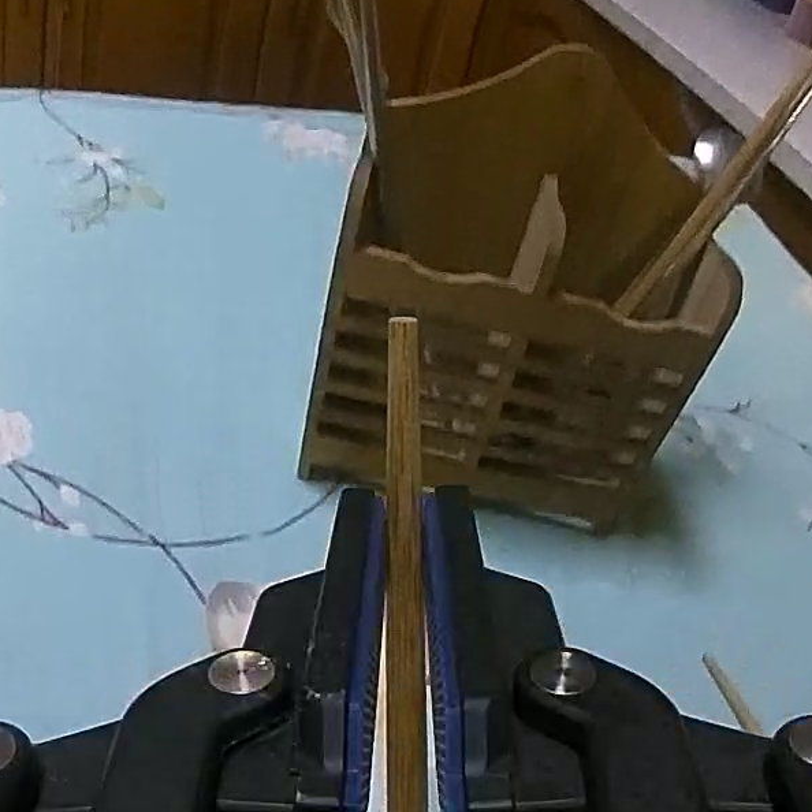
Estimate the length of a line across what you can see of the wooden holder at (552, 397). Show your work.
Physical span ≈ 18.9 cm
Opposite edges: (496, 503), (579, 47)
Span in the image = √((579 − 496)² + (503 − 47)²) = 463 px
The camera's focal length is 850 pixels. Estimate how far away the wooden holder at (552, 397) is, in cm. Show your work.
Depth = focal length × physical span ÷ span in the image = 850 × 18.9 ÷ 463 = 34.7 cm
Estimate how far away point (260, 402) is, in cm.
38.1
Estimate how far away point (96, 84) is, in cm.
127.4
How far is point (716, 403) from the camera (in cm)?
45.5
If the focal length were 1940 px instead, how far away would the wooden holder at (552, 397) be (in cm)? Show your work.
Depth = focal length × physical span ÷ span in the image = 1940 × 18.9 ÷ 463 = 79.2 cm
